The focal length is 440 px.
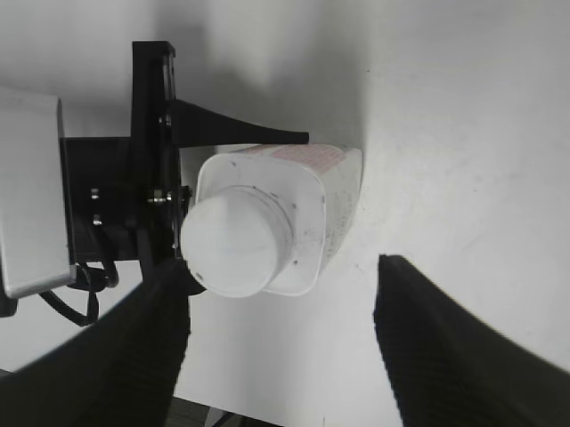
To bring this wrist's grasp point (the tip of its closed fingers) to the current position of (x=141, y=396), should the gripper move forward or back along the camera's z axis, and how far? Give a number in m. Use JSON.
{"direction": "back", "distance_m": 0.036}

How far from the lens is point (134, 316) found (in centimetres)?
8.7

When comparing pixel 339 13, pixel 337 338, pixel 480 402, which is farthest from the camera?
pixel 337 338

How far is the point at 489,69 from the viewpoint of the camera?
220 millimetres

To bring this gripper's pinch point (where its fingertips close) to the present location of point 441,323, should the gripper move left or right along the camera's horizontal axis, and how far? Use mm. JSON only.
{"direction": "right", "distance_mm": 31}

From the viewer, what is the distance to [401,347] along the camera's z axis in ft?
0.33

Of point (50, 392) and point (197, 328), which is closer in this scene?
point (50, 392)

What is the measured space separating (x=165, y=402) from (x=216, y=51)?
0.20 m

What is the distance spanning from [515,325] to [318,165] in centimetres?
17.8

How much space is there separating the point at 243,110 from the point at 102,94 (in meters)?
0.09

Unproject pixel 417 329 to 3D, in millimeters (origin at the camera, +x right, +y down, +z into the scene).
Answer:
(27, 27, 90)

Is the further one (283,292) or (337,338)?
(337,338)

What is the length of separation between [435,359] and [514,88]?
0.18m

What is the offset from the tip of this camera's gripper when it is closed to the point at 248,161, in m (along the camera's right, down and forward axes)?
(-0.013, -0.039, 0.044)

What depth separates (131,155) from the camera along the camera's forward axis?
194 mm

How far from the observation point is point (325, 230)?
163 millimetres

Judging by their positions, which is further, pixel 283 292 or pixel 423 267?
pixel 423 267

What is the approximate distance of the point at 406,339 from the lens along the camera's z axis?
0.10 m

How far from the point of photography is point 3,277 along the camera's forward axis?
0.14 metres

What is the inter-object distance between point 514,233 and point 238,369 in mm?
214

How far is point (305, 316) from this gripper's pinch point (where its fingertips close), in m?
0.19

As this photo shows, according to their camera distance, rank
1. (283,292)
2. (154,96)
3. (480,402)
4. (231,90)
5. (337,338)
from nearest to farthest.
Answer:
1. (480,402)
2. (283,292)
3. (154,96)
4. (231,90)
5. (337,338)

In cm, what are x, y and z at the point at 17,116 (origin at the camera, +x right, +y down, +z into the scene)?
(-8.1, -2.4, 13.2)

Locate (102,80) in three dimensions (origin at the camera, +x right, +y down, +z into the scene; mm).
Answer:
(-116, -73, 277)

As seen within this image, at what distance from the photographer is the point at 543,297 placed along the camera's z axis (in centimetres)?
25.3

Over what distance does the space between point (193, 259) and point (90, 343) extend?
69 millimetres

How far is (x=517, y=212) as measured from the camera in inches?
9.47
